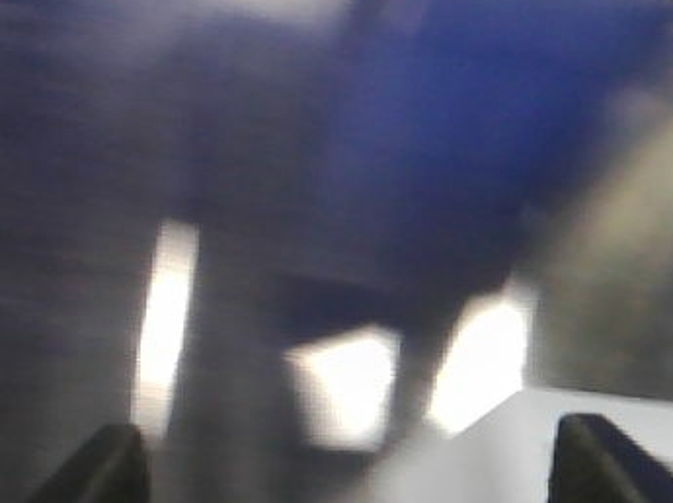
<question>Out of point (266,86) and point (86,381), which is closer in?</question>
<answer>point (86,381)</answer>
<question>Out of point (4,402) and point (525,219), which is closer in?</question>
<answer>point (4,402)</answer>
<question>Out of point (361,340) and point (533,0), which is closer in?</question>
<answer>point (361,340)</answer>
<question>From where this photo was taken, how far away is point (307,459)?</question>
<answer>0.344 meters</answer>
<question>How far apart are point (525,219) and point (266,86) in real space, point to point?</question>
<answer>0.142 meters</answer>
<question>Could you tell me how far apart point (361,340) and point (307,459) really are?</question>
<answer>0.060 meters</answer>
